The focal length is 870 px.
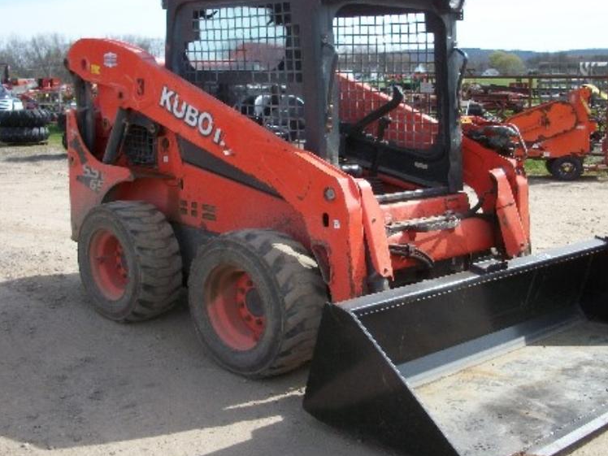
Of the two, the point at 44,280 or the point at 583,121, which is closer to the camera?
the point at 44,280

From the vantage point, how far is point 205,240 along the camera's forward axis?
18.9ft

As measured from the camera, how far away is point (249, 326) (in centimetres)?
516

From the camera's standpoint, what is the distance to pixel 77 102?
6.72 m

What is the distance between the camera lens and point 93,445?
4.23 metres

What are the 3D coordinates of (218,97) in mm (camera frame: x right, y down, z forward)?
(-563, -861, 5728)

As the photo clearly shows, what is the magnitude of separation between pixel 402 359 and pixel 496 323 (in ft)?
2.51

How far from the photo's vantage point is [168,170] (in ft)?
19.8

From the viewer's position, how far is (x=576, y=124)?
13.5 meters

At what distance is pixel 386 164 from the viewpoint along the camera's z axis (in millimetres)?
6036

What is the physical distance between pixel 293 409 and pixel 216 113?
1.84 metres

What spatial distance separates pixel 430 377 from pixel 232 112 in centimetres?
194

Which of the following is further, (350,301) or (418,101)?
(418,101)

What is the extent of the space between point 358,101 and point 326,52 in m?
1.25

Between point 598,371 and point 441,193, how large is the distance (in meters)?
1.57

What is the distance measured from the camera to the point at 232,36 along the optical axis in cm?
556

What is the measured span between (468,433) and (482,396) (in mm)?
426

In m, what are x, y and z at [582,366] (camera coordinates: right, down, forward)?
(1.53, 0.76, 4.70)

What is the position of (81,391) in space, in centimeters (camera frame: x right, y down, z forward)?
(-125, 92, 492)

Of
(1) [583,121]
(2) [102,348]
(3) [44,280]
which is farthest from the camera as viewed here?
(1) [583,121]

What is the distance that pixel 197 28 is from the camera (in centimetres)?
575

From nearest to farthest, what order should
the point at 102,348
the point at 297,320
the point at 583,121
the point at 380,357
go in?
the point at 380,357 → the point at 297,320 → the point at 102,348 → the point at 583,121

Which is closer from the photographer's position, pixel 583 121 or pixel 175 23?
pixel 175 23
